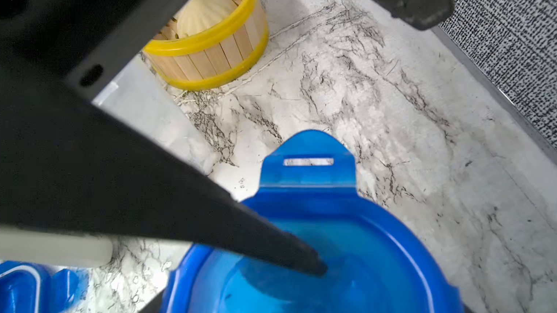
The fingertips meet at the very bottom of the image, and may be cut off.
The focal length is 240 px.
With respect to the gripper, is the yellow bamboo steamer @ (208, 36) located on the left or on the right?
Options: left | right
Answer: left
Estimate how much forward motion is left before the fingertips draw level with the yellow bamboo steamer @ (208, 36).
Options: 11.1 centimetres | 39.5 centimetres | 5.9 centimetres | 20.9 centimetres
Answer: 20.9 centimetres
